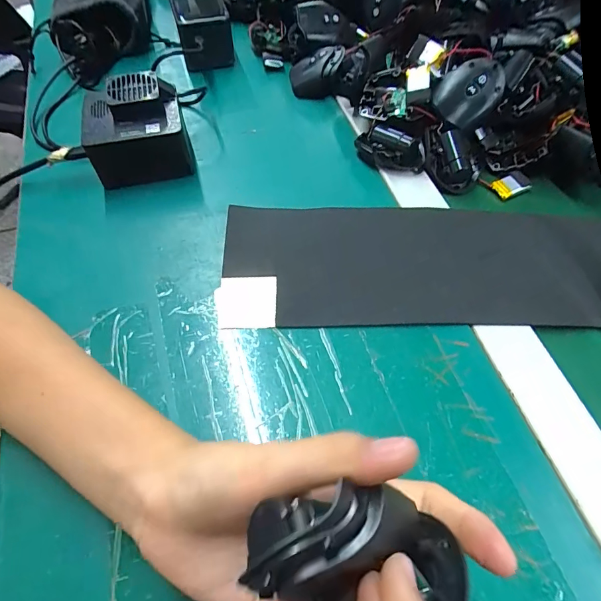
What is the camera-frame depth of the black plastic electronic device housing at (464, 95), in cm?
34.9
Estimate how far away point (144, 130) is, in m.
0.310
